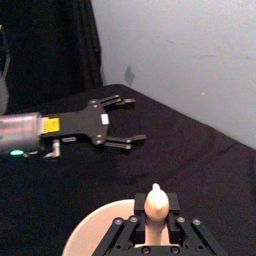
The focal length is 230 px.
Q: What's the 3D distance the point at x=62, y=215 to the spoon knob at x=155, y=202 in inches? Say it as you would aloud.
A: eleven inches
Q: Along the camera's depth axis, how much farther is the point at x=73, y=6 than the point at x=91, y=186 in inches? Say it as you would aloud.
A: sixteen inches
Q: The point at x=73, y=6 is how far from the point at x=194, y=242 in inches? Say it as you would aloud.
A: thirty-five inches
